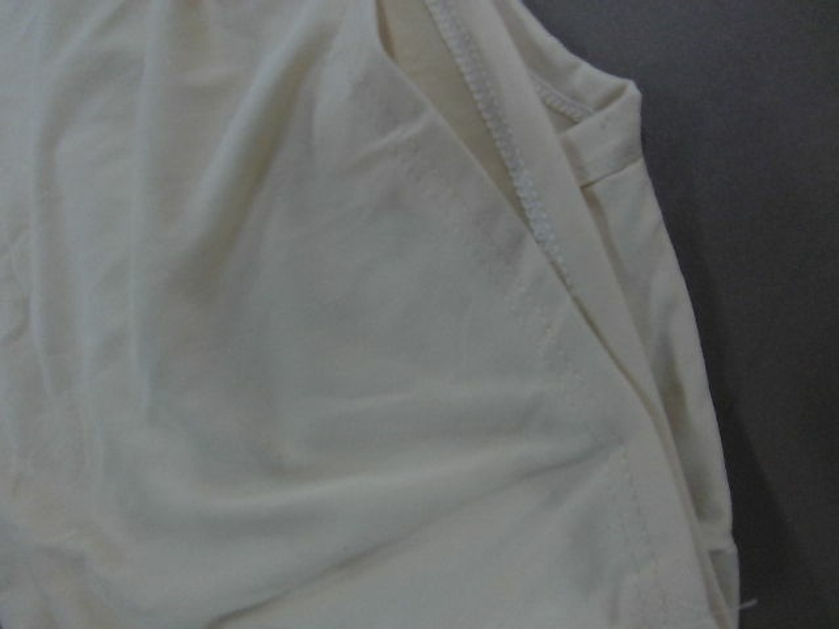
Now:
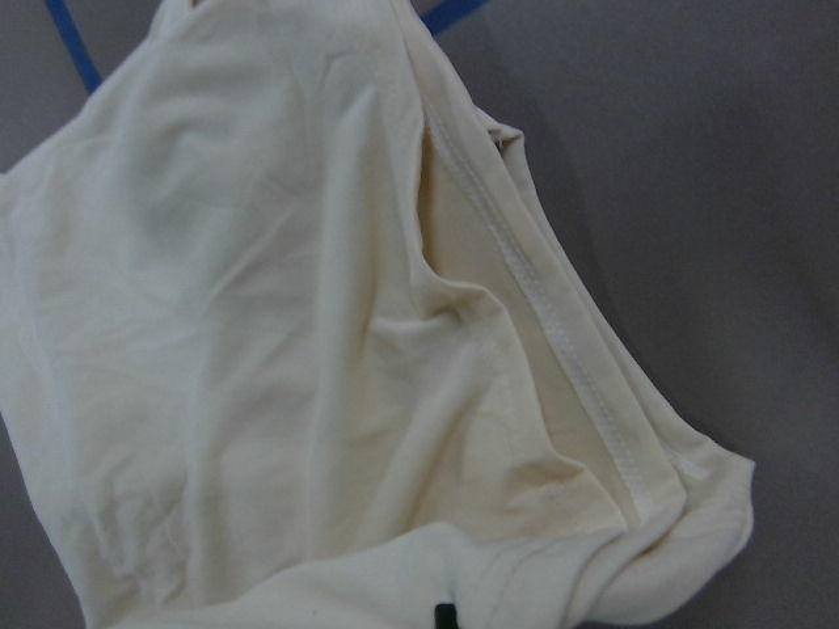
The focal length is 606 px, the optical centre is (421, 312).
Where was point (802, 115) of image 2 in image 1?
out of view
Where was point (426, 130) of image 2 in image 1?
out of view
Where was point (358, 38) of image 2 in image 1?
out of view
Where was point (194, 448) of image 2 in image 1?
[135, 286]
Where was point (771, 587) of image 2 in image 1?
out of view
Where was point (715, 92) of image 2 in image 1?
out of view
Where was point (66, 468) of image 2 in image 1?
out of view
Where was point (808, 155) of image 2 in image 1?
out of view
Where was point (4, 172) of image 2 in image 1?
out of view
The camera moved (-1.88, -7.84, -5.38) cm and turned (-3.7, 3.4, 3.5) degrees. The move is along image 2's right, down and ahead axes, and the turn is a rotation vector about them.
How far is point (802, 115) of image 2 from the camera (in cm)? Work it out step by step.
In image 1: out of view, so can't triangulate
Depth ~ 20.9 cm
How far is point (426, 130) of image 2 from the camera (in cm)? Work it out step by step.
In image 1: out of view, so can't triangulate
Depth ~ 23.5 cm
